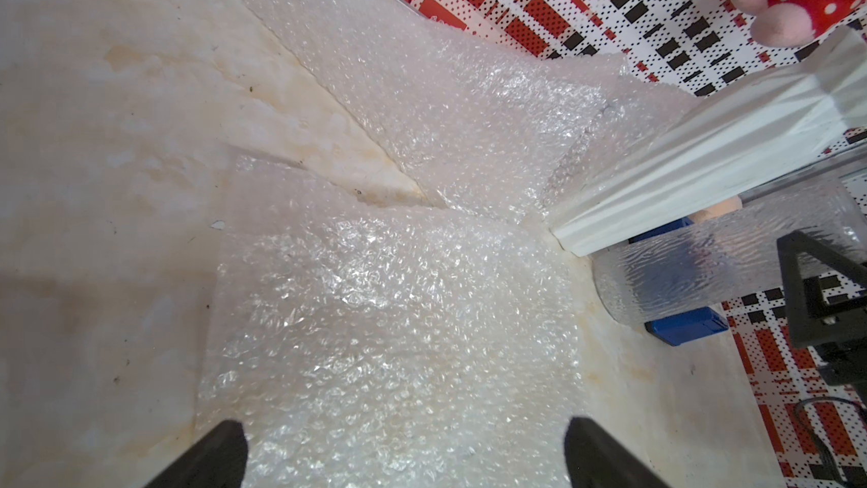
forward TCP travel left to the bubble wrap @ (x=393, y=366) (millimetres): 104
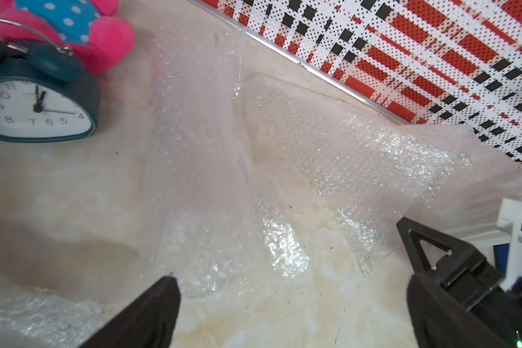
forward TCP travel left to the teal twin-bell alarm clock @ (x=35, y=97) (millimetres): 155
